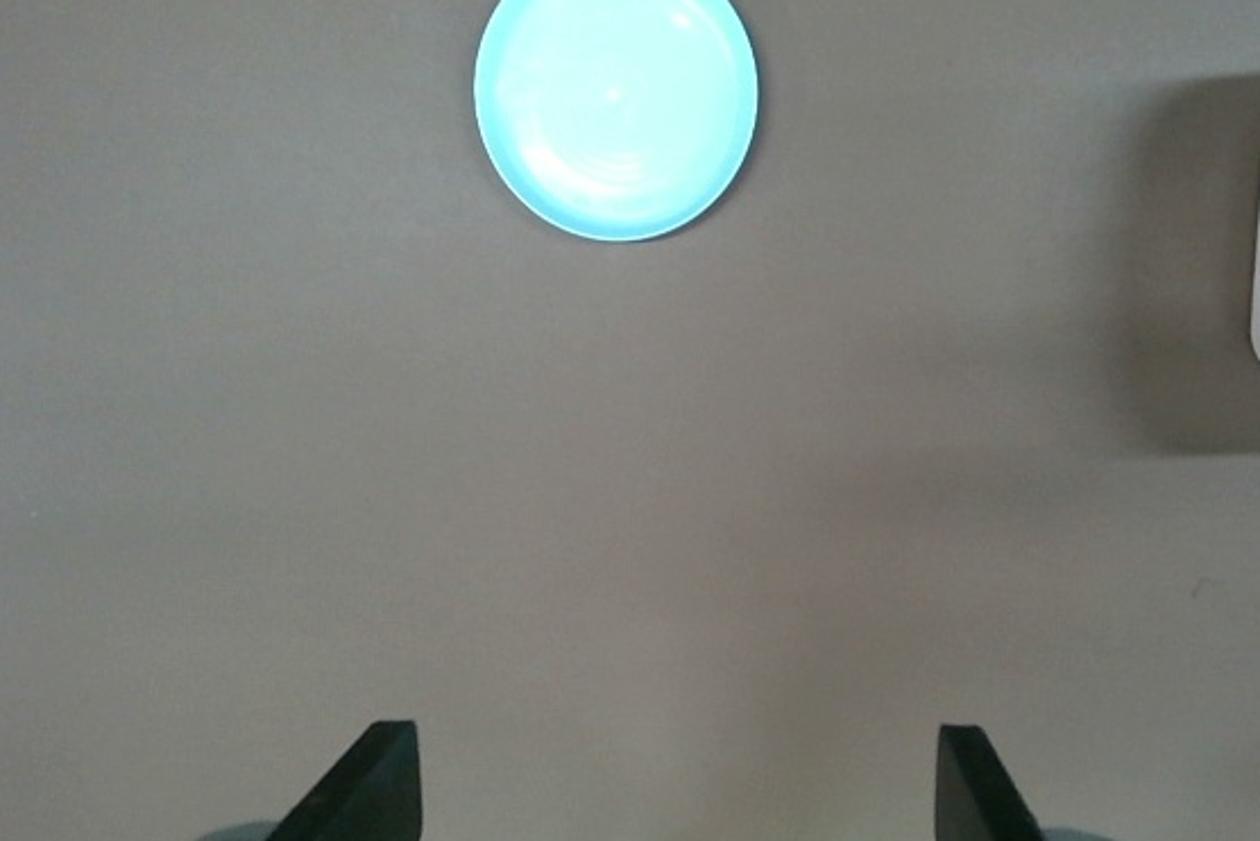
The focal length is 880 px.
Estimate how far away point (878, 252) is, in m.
0.606
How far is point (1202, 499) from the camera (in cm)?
63.9
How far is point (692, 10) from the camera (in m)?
0.567
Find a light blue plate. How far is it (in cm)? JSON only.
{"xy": [617, 91], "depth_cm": 58.2}
